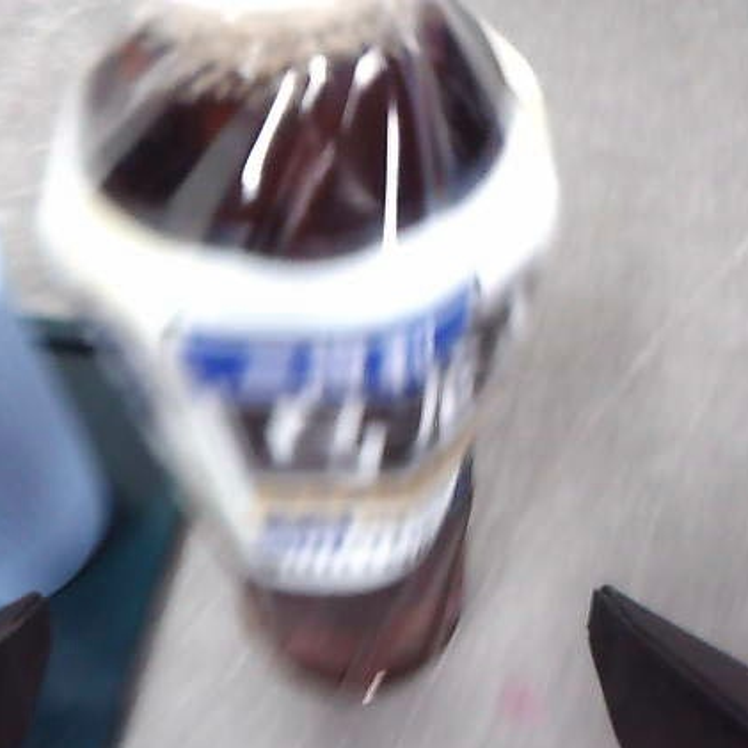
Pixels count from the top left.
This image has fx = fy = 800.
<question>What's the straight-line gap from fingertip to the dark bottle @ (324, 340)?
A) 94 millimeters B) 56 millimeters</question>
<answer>B) 56 millimeters</answer>
